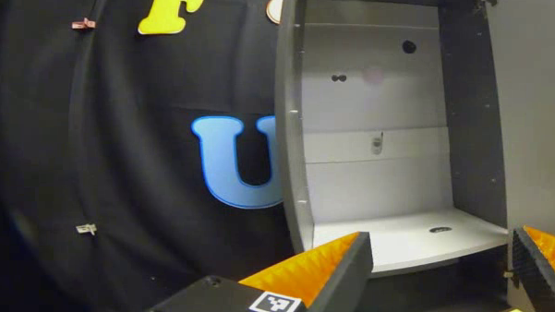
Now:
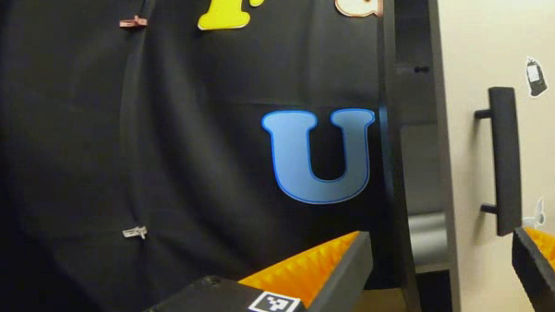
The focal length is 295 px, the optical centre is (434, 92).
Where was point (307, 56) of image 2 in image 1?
[236, 63]
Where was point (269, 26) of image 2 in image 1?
[204, 32]
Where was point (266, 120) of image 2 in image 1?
[196, 125]
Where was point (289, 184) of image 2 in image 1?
[218, 188]
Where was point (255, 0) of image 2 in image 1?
[191, 6]
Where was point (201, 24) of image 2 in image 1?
[141, 28]
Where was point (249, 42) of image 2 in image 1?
[185, 48]
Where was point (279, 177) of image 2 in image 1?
[209, 181]
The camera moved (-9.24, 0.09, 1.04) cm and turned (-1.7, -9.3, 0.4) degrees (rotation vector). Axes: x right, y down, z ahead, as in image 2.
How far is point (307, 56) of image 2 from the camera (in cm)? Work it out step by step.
Same point in image 1: (236, 63)
Lens distortion: too large to triangulate
Depth ≈ 81.1 cm
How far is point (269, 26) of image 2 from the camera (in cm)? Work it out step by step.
Same point in image 1: (204, 32)
Lens distortion: too large to triangulate
Depth ≈ 78.4 cm
